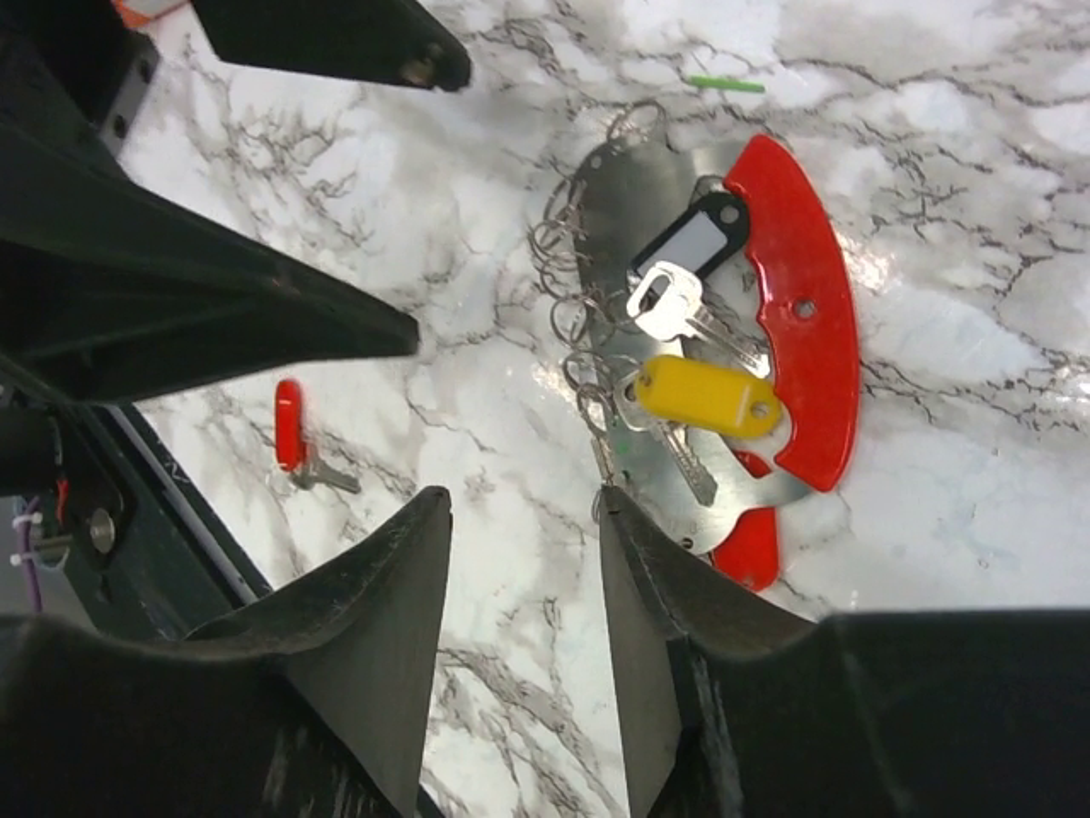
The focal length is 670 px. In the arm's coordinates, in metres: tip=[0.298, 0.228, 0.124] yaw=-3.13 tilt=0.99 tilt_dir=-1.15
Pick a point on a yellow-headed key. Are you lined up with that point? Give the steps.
Yellow-headed key: at (683, 391)
Spot straight below the gripper: (683, 466)
Error right in the image ≈ 0.003 m
Error up in the image ≈ 0.027 m
Image right, in the arm's axes = (cos(yaw), sin(yaw)) = (cos(-3.13), sin(-3.13)) = (-1.000, -0.012)
Image up, in the arm's axes = (-sin(yaw), cos(yaw)) = (0.012, -1.000)
Move = error right × image right + error up × image up = 0.003 × (-1.000, -0.012) + 0.027 × (0.012, -1.000) = (-0.003, -0.027) m
Target = tip + move = (0.298, 0.228) + (-0.003, -0.027) = (0.295, 0.201) m
Distance to move = √((-0.003)² + (-0.027)²) = 0.027 m
Lined up (within 0.02 m)? 0.027 ≥ 0.02, so no
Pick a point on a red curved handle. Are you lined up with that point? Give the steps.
Red curved handle: at (792, 251)
Spot straight below the gripper: (683, 466)
Error right in the image ≈ 0.039 m
Error up in the image ≈ 0.072 m
Image right, in the arm's axes = (cos(yaw), sin(yaw)) = (cos(-3.13), sin(-3.13)) = (-1.000, -0.012)
Image up, in the arm's axes = (-sin(yaw), cos(yaw)) = (0.012, -1.000)
Move = error right × image right + error up × image up = 0.039 × (-1.000, -0.012) + 0.072 × (0.012, -1.000) = (-0.038, -0.072) m
Target = tip + move = (0.298, 0.228) + (-0.038, -0.072) = (0.260, 0.156) m
Distance to move = √((-0.038)² + (-0.072)²) = 0.081 m
Lined up (within 0.02 m)? 0.081 ≥ 0.02, so no
